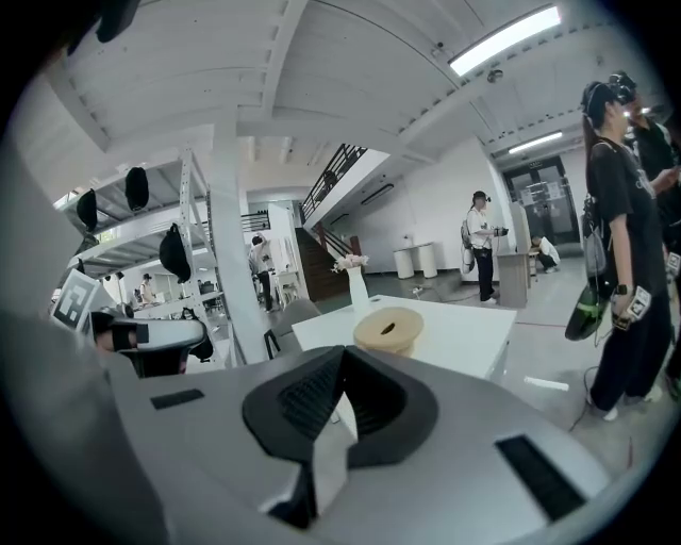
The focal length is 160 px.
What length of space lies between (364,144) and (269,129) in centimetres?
125.8

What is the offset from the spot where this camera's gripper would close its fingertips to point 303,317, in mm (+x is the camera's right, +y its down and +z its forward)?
(-340, 338, 1185)

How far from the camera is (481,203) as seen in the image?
1729mm

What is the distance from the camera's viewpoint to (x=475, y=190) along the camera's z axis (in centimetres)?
224.0

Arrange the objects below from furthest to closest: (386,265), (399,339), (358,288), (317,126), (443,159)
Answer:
(386,265), (443,159), (317,126), (358,288), (399,339)

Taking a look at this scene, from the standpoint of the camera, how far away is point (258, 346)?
43.38 inches

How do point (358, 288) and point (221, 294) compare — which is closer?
point (358, 288)

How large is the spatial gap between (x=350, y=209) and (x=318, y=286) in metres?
2.978

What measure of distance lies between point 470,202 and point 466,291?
1615mm

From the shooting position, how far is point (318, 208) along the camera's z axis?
5186 millimetres

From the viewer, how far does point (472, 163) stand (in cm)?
211.2

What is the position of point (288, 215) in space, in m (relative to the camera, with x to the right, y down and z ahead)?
(-1.136, -1.120, 3.046)

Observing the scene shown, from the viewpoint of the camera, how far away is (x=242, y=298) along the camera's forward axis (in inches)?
42.22

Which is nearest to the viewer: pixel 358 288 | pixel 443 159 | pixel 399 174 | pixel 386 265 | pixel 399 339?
pixel 399 339

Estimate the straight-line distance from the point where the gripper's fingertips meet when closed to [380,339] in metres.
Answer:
0.284

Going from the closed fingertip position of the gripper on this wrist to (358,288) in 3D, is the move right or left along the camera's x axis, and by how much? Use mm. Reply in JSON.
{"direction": "right", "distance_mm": 72}

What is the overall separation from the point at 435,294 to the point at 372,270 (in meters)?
2.900

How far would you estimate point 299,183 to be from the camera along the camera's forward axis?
23.275ft

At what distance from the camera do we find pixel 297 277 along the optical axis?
10.258 feet

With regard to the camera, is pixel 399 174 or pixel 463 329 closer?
pixel 463 329

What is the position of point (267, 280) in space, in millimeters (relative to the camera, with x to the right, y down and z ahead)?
(-1629, 198, 3174)

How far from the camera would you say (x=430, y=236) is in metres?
3.260

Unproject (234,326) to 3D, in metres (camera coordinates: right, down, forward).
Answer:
(-0.838, 0.418, 1.042)

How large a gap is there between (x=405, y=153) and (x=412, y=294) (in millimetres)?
2396

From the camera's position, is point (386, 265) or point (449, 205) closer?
point (449, 205)

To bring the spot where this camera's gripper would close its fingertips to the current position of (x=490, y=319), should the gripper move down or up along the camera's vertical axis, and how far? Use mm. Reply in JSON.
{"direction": "down", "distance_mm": 97}

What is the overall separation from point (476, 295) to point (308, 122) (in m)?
3.395
